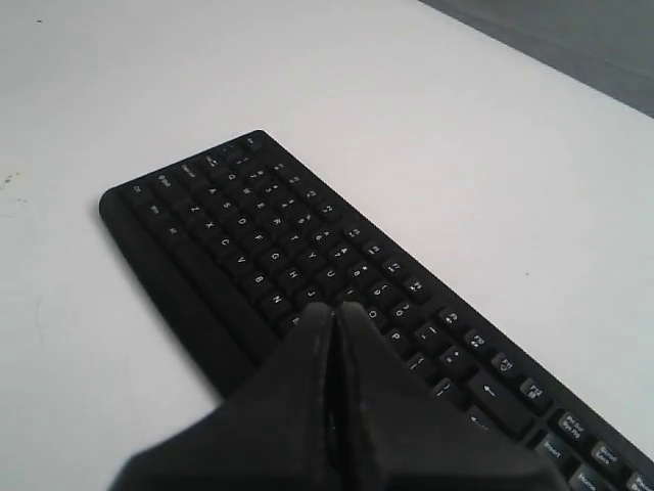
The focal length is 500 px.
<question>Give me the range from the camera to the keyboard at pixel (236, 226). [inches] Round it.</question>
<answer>roughly 13in</answer>
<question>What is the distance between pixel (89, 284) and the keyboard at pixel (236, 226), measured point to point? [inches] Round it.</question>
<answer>roughly 4in</answer>
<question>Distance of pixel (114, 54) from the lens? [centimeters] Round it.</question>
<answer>roughly 50cm</answer>
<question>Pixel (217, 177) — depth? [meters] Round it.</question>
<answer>roughly 0.37m</answer>
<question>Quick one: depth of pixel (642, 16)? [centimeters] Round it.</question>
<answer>roughly 55cm</answer>
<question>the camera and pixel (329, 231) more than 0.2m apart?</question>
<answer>yes</answer>
